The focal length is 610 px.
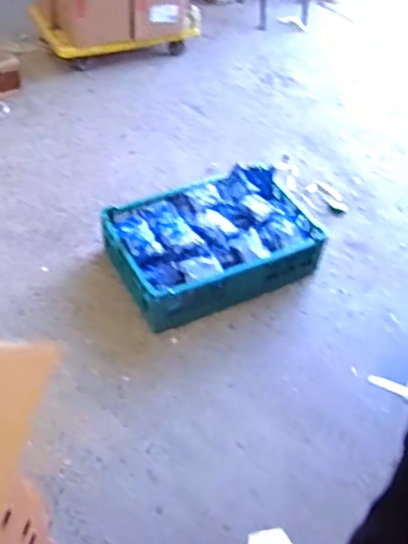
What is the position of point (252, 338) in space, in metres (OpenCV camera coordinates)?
(0.134, 0.183, 1.699)

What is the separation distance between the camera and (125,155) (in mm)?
2276

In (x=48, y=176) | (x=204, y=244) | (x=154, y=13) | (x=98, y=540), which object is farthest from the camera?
(x=154, y=13)

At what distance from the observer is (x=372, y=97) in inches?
102.40

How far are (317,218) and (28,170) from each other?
3.366ft

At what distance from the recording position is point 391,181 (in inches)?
87.35

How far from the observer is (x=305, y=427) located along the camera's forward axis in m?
1.535

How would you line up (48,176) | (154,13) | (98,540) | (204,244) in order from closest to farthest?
(98,540) < (204,244) < (48,176) < (154,13)

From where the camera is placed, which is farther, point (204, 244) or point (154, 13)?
point (154, 13)

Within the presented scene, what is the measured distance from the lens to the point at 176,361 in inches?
65.52

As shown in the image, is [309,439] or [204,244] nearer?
[309,439]

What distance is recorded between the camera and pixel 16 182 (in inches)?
82.97

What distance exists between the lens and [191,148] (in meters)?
2.294

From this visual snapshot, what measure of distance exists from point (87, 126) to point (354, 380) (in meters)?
1.421

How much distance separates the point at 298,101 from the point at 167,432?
1.598 metres

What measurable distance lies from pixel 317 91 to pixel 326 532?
1.863 m

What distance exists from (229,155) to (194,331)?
823 millimetres

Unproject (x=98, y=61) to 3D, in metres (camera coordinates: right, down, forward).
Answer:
(-0.446, -0.895, 2.551)

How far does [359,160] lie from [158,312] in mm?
1110

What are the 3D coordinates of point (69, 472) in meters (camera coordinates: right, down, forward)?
(-0.311, 0.463, 1.434)

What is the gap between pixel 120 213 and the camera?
1.808 meters

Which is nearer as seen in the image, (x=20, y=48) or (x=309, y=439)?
(x=309, y=439)

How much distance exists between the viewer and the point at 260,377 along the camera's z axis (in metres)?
1.608
